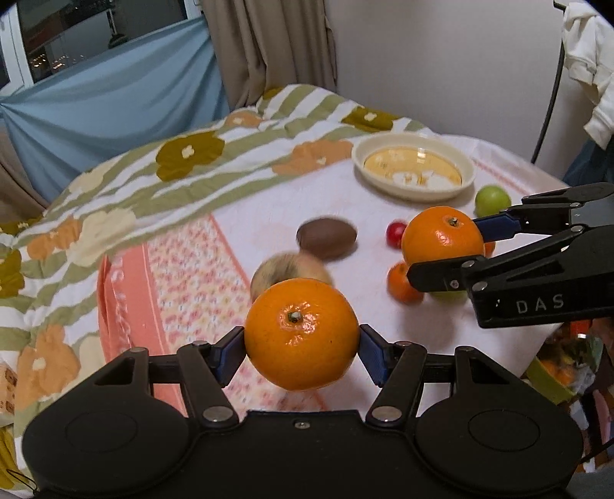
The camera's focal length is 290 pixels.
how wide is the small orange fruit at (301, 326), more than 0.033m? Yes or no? Yes
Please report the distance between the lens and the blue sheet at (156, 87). 1.087m
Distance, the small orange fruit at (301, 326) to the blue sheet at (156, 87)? 1.526m
